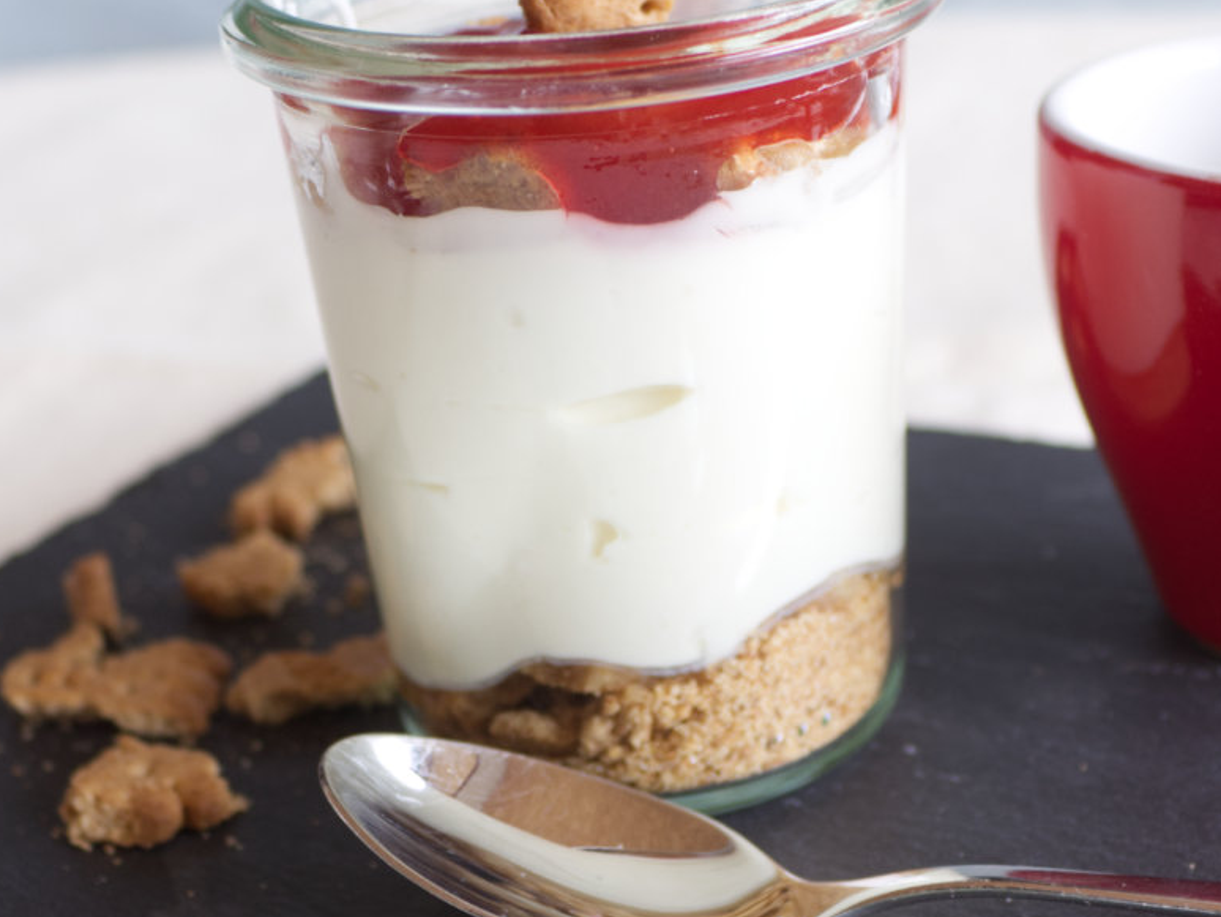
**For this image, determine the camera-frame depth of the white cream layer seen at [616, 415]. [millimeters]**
approximately 277 millimeters

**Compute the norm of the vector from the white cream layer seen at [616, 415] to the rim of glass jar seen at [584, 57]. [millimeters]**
approximately 37 millimeters

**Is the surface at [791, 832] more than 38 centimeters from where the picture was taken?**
nope

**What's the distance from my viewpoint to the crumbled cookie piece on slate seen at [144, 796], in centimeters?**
approximately 29.8 centimeters

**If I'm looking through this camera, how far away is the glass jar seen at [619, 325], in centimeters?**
approximately 27.1 centimeters

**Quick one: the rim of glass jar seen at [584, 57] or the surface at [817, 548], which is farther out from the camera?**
the surface at [817, 548]

